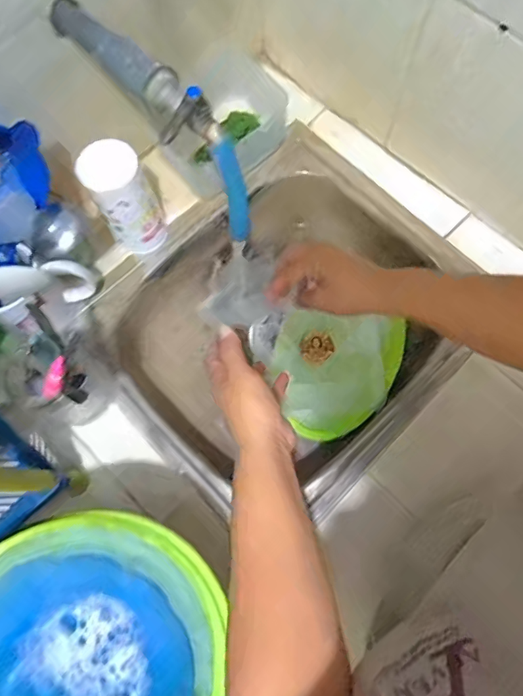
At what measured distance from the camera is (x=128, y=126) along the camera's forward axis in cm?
55.7

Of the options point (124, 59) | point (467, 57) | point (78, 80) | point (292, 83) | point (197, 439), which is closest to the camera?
point (124, 59)

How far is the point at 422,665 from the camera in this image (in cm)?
26.2

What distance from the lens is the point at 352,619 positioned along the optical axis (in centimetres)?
48.4

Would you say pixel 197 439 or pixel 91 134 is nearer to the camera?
pixel 91 134

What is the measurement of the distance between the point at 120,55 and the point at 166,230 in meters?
0.23

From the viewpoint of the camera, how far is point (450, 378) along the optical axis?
0.55m

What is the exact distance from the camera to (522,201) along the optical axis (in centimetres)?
54.3

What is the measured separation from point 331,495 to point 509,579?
257 millimetres

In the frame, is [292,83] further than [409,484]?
Yes

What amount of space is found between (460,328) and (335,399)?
0.746 feet

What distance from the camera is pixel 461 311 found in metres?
0.41

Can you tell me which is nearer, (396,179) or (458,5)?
(458,5)

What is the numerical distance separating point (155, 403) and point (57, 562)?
255 mm

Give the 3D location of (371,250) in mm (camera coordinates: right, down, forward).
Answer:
(162, -144, 689)

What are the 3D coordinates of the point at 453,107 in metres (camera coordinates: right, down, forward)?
(0.217, -0.271, 0.521)

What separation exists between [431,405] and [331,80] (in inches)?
17.45

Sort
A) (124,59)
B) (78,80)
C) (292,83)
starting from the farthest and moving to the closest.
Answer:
(292,83)
(78,80)
(124,59)

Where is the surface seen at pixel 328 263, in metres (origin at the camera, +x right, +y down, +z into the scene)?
(0.067, -0.083, 0.465)

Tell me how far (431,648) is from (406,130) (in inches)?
22.28

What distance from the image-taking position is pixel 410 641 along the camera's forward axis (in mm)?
296

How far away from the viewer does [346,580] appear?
19.60 inches

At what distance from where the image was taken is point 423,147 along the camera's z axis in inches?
23.52
